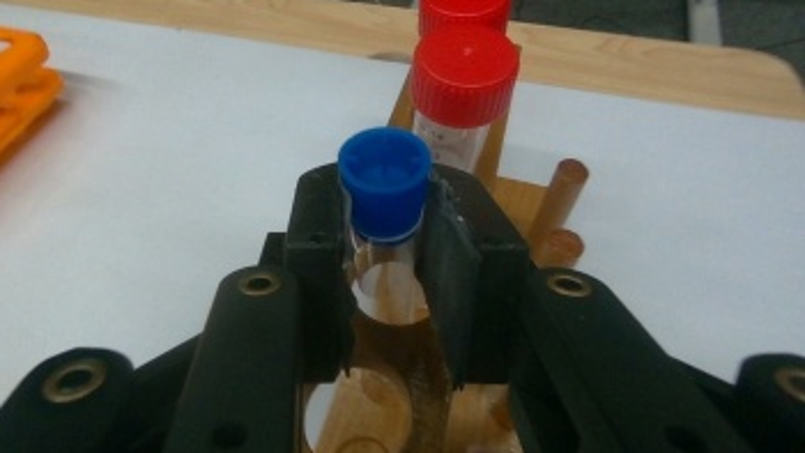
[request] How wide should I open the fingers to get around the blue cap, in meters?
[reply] 0.014m
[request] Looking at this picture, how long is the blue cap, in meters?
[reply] 0.020m
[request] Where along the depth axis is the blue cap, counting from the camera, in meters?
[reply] 0.089m
